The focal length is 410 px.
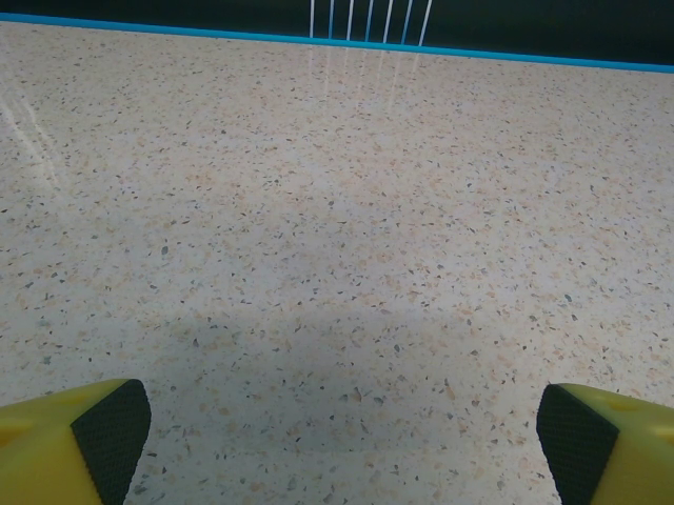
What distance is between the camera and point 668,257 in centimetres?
23.9

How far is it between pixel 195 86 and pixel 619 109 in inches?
13.88

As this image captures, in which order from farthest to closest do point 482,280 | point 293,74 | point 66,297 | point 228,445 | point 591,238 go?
point 293,74, point 591,238, point 482,280, point 66,297, point 228,445

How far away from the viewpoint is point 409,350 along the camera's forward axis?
0.614 feet

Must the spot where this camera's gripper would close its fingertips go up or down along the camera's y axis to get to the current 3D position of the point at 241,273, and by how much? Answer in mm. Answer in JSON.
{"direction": "up", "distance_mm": 24}

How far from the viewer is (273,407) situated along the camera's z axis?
166 millimetres

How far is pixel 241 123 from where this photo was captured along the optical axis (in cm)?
28.8

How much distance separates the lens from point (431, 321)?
198 millimetres

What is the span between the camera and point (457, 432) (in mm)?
166

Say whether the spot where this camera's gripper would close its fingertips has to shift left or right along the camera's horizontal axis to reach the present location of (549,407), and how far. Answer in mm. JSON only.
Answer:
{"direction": "right", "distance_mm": 44}

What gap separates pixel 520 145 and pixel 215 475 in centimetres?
28.3

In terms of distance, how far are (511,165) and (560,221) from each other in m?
0.055

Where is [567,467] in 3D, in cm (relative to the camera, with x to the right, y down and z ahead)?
(4.6, 4.3, 8.1)

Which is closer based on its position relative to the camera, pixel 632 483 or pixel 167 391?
pixel 632 483

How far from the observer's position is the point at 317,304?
19.9 cm

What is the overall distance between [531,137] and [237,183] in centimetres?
22.0

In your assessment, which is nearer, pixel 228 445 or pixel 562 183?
pixel 228 445

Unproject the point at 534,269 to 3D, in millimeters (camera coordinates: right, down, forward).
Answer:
(109, 10, 224)

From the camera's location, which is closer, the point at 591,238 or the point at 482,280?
the point at 482,280

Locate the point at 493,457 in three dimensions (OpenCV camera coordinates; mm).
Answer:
(62, 81, 161)

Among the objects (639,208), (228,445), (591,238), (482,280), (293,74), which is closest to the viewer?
(228,445)

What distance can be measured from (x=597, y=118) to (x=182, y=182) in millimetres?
328

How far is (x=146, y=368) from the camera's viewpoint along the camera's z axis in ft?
0.563

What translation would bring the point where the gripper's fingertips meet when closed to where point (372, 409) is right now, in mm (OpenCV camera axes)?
(13, 31, 76)

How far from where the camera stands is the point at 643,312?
21.2 centimetres

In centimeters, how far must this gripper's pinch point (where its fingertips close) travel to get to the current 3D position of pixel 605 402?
5.2

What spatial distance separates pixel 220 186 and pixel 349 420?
0.153m
